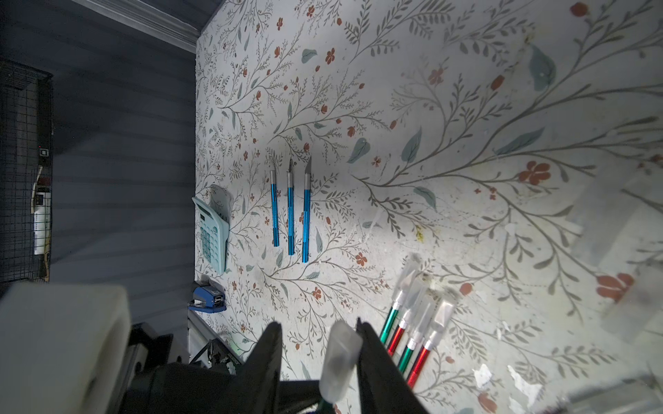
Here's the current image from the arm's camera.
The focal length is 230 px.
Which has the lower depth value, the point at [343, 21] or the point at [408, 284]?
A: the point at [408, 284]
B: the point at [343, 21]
A
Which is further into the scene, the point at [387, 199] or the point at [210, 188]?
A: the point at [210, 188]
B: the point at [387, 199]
A
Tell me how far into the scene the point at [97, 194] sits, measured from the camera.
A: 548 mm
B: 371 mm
A
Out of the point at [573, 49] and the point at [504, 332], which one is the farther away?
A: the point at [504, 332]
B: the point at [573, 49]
A
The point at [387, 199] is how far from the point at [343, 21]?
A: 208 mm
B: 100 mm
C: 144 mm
A
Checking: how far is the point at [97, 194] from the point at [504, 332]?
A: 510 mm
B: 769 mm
B
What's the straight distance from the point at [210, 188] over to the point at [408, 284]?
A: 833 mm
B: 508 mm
B
